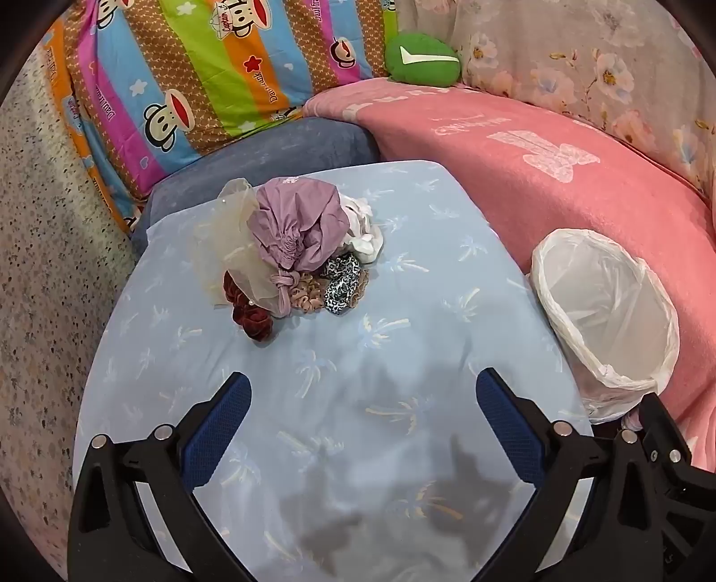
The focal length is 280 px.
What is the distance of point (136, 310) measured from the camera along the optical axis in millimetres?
345

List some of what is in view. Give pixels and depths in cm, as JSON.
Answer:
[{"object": "dark red scrunchie", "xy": [253, 325], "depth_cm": 26.0}, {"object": "blue palm-print table cover", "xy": [367, 448], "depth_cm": 20.1}]

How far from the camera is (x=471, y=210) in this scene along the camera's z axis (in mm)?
390

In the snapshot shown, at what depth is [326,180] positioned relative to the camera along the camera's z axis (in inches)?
19.65

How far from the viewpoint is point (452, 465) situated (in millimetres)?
182

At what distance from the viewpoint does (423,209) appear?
401mm

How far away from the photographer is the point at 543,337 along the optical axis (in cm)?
24.0

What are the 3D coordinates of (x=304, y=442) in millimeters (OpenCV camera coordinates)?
(-51, 129, 209)

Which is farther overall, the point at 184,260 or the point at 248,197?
the point at 184,260

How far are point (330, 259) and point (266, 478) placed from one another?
233 mm

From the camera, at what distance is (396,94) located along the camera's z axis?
2.627 ft

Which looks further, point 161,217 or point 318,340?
point 161,217

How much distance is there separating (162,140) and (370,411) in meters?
1.031

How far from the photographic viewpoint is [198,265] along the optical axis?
0.303 metres

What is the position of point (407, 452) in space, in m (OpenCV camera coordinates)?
(0.035, 0.130, 0.196)

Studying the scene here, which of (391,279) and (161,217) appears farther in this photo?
(161,217)

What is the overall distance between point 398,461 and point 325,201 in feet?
0.805

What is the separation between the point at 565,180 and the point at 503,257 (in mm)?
238
